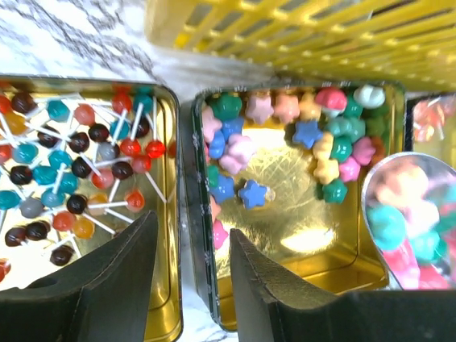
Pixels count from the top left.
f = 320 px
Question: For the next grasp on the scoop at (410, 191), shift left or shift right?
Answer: Right.

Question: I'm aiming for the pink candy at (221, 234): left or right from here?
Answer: Right.

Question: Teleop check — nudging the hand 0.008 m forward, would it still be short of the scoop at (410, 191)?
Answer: Yes.

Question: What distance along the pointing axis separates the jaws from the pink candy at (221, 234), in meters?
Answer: 0.060 m.

